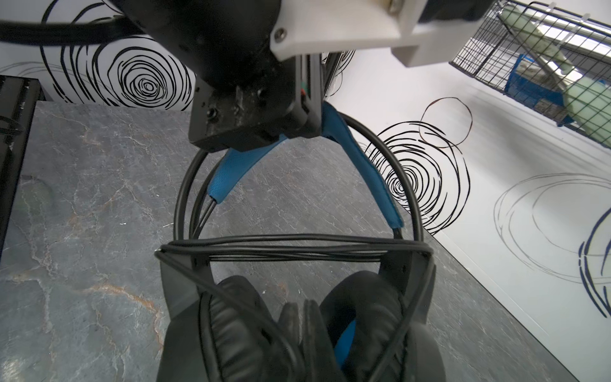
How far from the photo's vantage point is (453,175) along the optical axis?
0.542 meters

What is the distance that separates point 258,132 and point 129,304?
10.10 inches

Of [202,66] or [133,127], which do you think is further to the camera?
[133,127]

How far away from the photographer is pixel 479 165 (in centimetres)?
50.0

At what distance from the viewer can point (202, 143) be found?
0.115 m

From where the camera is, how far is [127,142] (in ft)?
1.309

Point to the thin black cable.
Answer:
[291,249]

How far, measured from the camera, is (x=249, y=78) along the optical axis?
0.333 ft

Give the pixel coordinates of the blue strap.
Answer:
(368,174)

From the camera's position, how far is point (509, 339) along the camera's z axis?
1.294 ft

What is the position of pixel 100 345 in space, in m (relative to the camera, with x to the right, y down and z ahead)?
(-0.191, 0.141, 0.205)

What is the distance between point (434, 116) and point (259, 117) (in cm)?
61.6

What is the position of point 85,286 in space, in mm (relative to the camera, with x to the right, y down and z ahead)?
(-233, 99, 232)

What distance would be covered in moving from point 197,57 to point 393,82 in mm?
675

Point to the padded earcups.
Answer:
[231,324]

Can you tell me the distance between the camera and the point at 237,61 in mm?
98

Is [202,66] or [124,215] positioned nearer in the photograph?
[202,66]

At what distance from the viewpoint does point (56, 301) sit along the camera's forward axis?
21.5 centimetres

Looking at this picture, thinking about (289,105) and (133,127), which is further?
(133,127)

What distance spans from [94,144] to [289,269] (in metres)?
0.390
